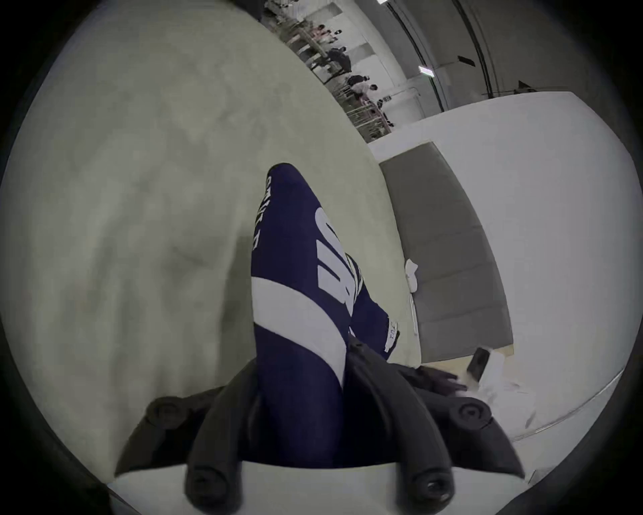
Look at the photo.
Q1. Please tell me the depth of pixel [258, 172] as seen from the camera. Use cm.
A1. 17.5 cm

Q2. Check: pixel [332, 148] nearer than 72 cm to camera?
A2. Yes

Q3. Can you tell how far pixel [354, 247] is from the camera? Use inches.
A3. 12.8 in

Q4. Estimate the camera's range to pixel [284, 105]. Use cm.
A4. 25.6 cm

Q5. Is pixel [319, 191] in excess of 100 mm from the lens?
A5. Yes

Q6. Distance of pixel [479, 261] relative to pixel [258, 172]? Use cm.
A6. 78.8 cm

